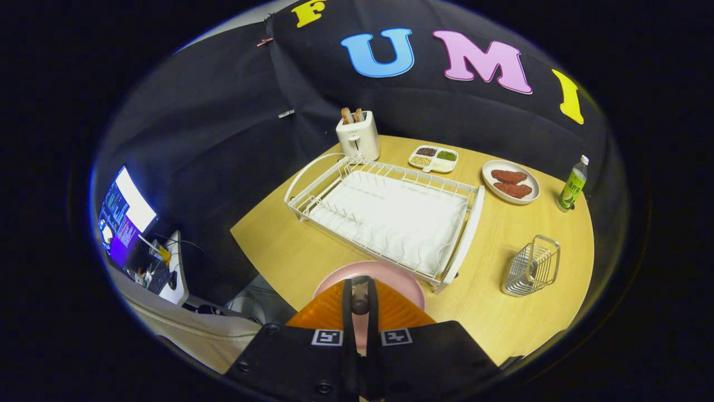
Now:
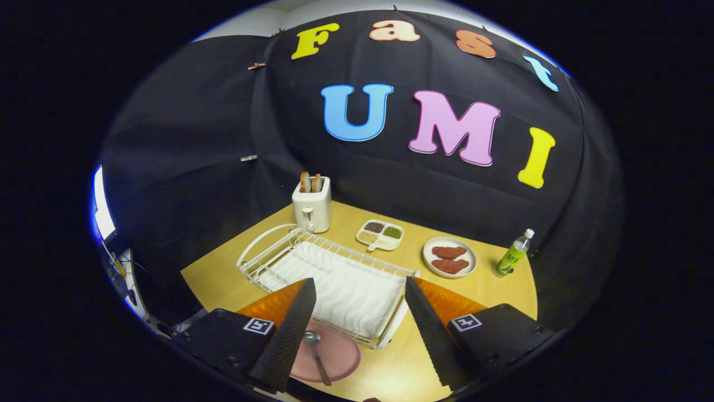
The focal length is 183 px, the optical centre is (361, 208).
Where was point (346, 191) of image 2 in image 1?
[390, 125]
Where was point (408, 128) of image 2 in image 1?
[439, 61]
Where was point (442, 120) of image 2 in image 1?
[469, 53]
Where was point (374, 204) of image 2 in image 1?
[422, 134]
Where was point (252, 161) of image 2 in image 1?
[291, 115]
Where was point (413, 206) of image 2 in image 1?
[464, 135]
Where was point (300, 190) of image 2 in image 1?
[343, 123]
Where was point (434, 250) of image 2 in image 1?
[493, 173]
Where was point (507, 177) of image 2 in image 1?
[550, 108]
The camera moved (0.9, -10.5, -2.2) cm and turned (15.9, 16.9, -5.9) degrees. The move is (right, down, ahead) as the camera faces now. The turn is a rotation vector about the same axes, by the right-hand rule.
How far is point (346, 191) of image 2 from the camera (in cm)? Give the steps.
Same point in image 1: (390, 125)
Lens distortion: too large to triangulate
Depth by eye ≈ 87.0 cm
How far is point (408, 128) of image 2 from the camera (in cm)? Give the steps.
Same point in image 1: (439, 61)
Lens distortion: too large to triangulate
Depth by eye ≈ 63.4 cm
